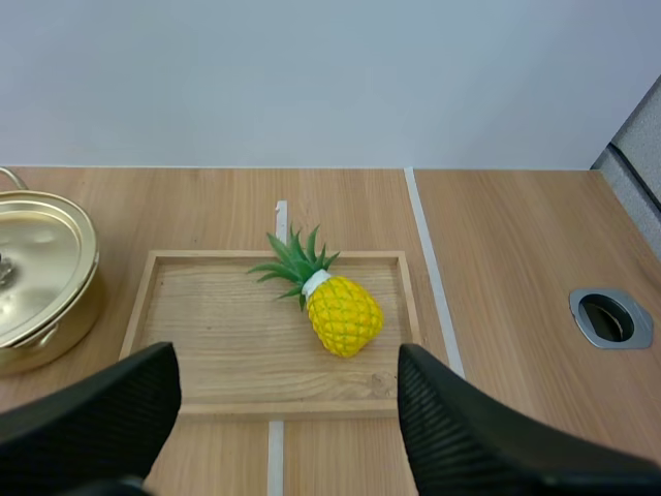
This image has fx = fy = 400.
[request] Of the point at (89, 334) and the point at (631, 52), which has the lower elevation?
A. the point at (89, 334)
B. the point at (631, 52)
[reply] A.
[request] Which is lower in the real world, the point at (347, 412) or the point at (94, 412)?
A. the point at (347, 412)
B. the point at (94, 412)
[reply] A.
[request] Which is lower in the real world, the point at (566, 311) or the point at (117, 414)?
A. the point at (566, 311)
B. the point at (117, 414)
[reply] A.
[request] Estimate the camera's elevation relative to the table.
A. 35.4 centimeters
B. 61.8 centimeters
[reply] A.
